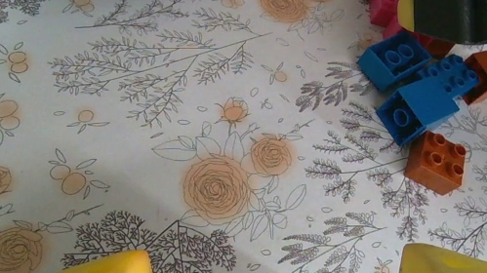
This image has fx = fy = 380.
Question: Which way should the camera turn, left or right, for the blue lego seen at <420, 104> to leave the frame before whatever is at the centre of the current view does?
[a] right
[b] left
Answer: [b] left

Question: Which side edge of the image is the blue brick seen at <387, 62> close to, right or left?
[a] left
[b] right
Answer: [b] right

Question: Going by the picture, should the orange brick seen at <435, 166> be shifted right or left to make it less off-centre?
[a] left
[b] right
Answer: [a] left

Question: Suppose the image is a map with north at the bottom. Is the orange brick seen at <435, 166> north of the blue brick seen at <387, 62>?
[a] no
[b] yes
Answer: [b] yes

